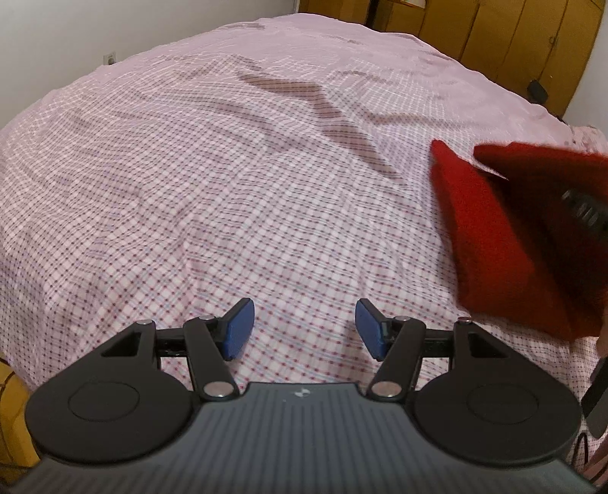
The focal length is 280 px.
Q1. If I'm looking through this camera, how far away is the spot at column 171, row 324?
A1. The spot at column 171, row 324 is at a depth of 159 mm.

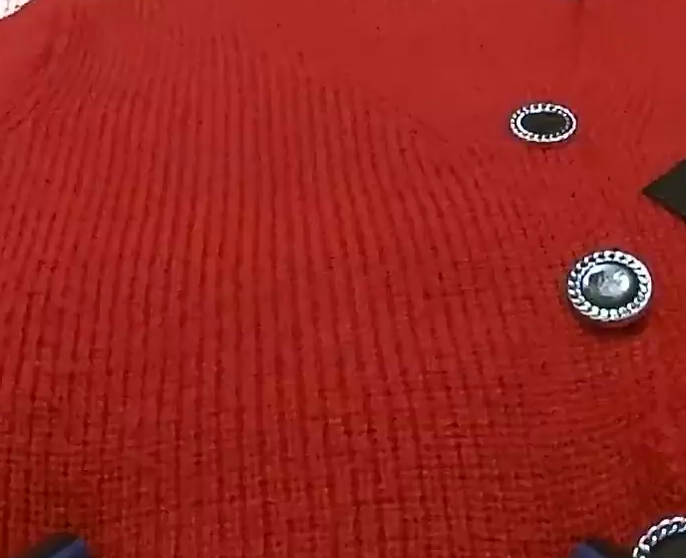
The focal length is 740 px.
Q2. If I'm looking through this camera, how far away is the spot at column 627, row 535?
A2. The spot at column 627, row 535 is at a depth of 133 mm.

